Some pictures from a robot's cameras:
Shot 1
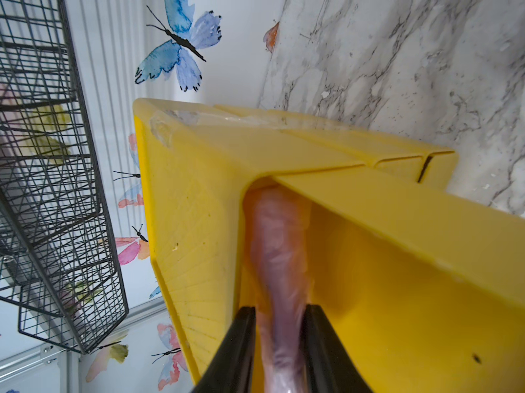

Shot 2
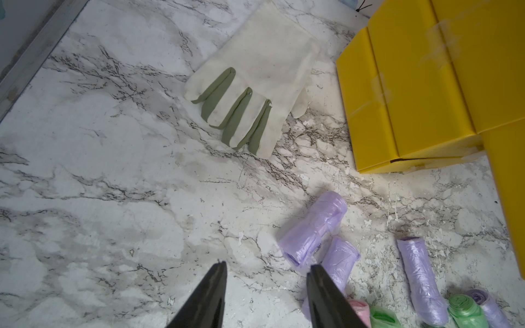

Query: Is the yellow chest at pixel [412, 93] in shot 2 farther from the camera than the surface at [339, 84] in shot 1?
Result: No
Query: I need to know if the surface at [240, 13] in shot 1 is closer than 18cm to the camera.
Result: No
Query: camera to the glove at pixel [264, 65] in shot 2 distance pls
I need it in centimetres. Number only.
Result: 29.3
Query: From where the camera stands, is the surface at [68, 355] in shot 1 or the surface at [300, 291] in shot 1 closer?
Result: surface at [300, 291] in shot 1
